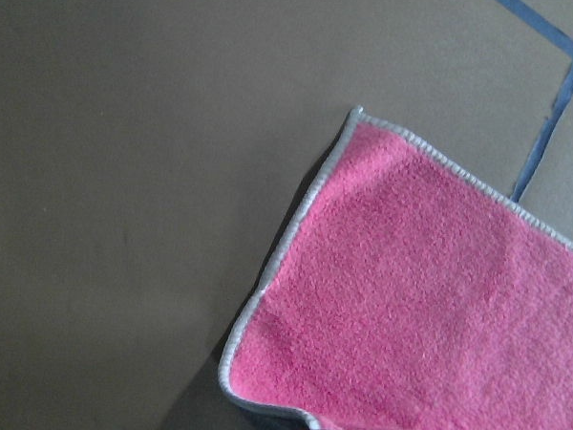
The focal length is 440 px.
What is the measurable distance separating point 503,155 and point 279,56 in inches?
5.63

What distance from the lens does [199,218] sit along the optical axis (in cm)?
22.4

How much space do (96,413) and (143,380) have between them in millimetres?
26

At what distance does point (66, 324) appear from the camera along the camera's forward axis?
208mm

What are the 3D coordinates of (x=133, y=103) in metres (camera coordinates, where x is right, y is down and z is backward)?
(-0.076, -0.055, -0.219)

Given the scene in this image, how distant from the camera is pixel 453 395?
247 millimetres

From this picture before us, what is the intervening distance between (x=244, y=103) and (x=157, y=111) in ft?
0.15

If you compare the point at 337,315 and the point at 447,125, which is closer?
the point at 337,315

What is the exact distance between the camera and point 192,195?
0.22m

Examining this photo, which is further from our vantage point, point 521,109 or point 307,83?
point 521,109

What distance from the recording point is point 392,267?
24.2 cm

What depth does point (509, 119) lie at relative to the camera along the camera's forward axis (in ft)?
0.87

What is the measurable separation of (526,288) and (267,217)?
0.16 metres

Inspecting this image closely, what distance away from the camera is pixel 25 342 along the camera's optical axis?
0.20m

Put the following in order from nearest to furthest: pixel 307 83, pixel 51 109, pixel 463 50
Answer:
1. pixel 51 109
2. pixel 307 83
3. pixel 463 50

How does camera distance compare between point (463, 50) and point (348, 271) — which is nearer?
point (348, 271)

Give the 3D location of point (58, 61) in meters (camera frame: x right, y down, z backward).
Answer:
(-0.110, -0.074, -0.213)

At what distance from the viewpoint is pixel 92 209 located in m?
0.21

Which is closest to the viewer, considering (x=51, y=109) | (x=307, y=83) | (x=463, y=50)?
(x=51, y=109)

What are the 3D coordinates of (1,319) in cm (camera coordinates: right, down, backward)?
(-13.2, 4.8, -20.2)

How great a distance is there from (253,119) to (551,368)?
0.22 m

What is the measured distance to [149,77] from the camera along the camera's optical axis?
0.727 feet

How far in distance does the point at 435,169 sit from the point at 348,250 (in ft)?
0.23
